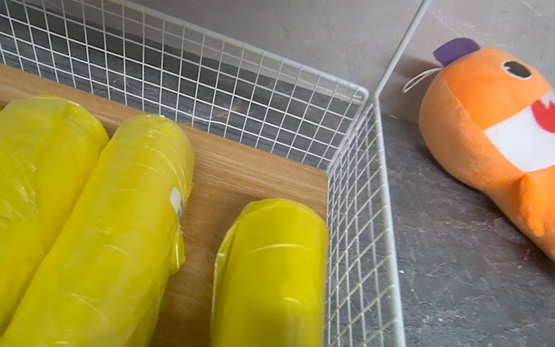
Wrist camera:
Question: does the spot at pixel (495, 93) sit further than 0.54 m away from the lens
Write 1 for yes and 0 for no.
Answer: 0

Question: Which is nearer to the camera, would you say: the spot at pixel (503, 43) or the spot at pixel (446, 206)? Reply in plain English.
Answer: Weighing the spot at pixel (503, 43) against the spot at pixel (446, 206) for camera distance, the nearer is the spot at pixel (446, 206).

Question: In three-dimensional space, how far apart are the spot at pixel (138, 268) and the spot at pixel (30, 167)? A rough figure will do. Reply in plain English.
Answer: The spot at pixel (138, 268) and the spot at pixel (30, 167) are 0.06 m apart.

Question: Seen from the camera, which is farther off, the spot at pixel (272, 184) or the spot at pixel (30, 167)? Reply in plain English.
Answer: Comparing the spot at pixel (30, 167) and the spot at pixel (272, 184), the more distant object is the spot at pixel (272, 184).

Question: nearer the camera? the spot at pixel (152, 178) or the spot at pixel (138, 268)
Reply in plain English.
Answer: Between the spot at pixel (152, 178) and the spot at pixel (138, 268), the lens is nearest to the spot at pixel (138, 268).

